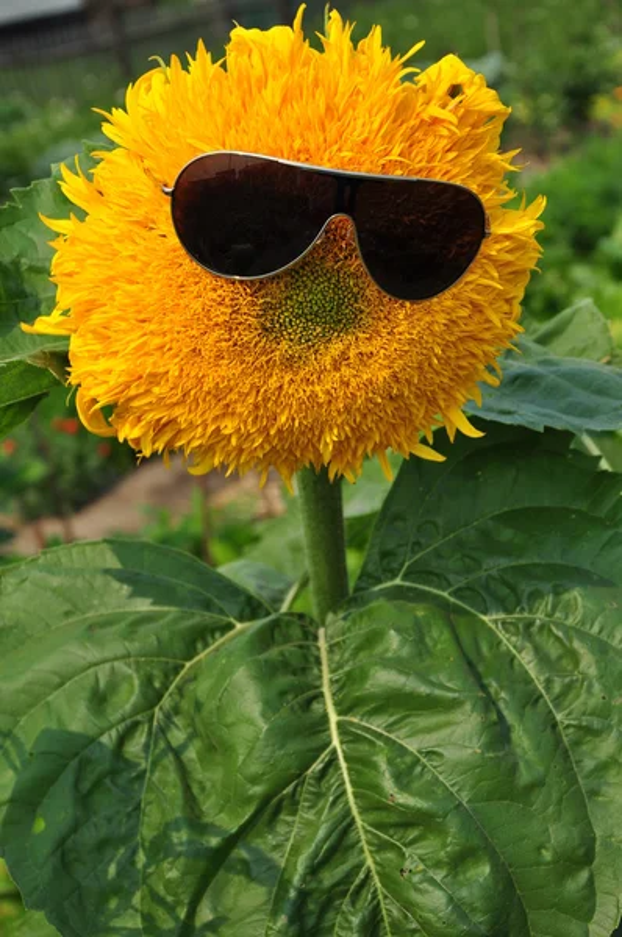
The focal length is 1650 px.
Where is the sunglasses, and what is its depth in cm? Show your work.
Location: (300, 210)
Opposite edges: (166, 194), (482, 238)
Size in pixels = √((482 - 166)² + (238 - 194)²) = 319 px
Actual size ≈ 13.7 cm
Distance from the camera = focal length × actual size / size in pixels = 1650 × 13.7 / 319 = 70.9 cm
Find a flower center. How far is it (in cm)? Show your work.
Location: (314, 300)
Opposite edges: (264, 334), (358, 269)
Size in pixels = √((358 - 264)² + (334 - 269)²) = 114 px
Actual size ≈ 5.0 cm
Distance from the camera = focal length × actual size / size in pixels = 1650 × 5.0 / 114 = 72.4 cm
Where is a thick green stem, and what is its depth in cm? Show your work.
Location: (324, 539)
Opposite edges: (313, 469), (324, 622)
Size in pixels = √((324 - 313)² + (622 - 469)²) = 153 px
Actual size ≈ 8.0 cm
Distance from the camera = focal length × actual size / size in pixels = 1650 × 8.0 / 153 = 86.3 cm
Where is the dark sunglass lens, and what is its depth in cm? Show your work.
Location: (249, 213)
Opposite edges: (174, 214), (333, 210)
Size in pixels = √((333 - 174)² + (214 - 210)²) = 159 px
Actual size ≈ 6.8 cm
Distance from the camera = focal length × actual size / size in pixels = 1650 × 6.8 / 159 = 70.6 cm
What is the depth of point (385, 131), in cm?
69.0
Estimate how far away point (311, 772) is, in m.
0.782
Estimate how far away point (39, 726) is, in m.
0.794
